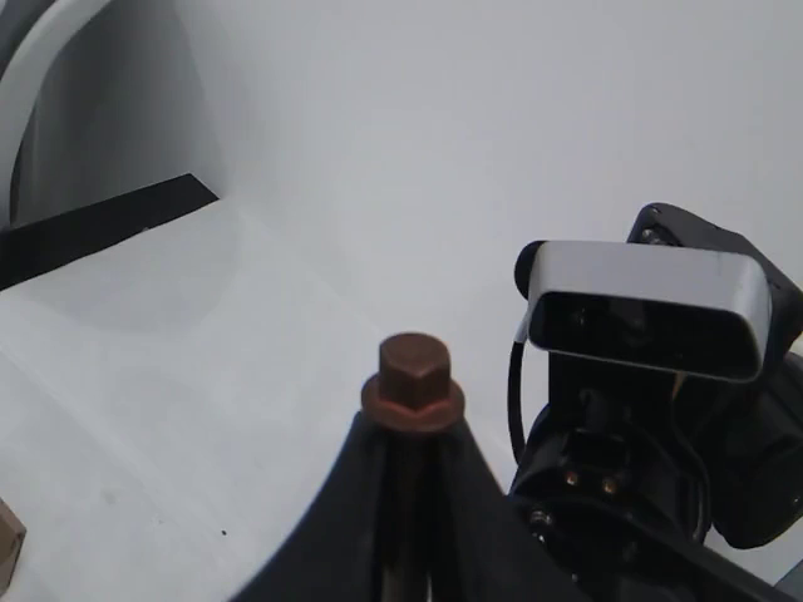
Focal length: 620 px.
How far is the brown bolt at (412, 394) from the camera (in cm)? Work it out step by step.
Physical size ≈ 1.6 cm
Edge pixels: (412, 334), (412, 430)
Size in the image = 430 − 334 = 96 px
Distance from the camera = focal length × physical size ÷ size in the image = 620 × 1.6 ÷ 96 = 10.3 cm
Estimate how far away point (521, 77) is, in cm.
50.9
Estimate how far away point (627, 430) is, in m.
0.206
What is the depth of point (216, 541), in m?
0.430
